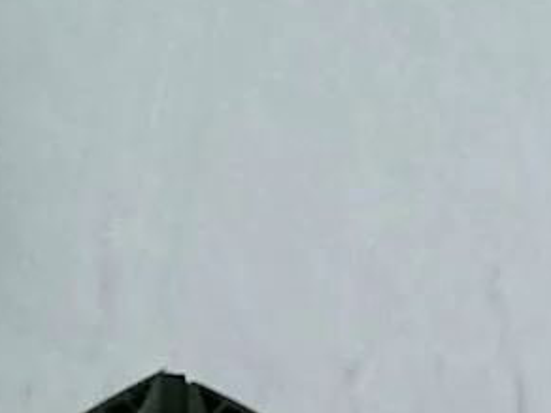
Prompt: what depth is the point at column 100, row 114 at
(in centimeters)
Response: I'd say 29.4cm.

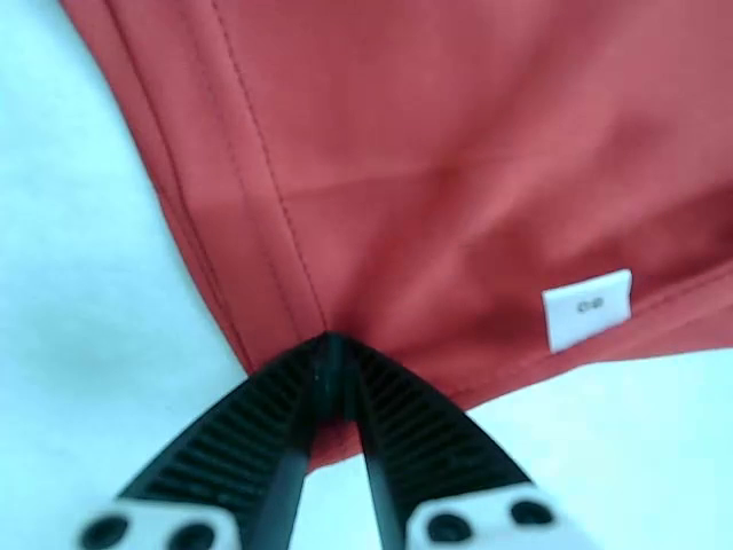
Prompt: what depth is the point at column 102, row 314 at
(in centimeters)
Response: I'd say 12.5cm.

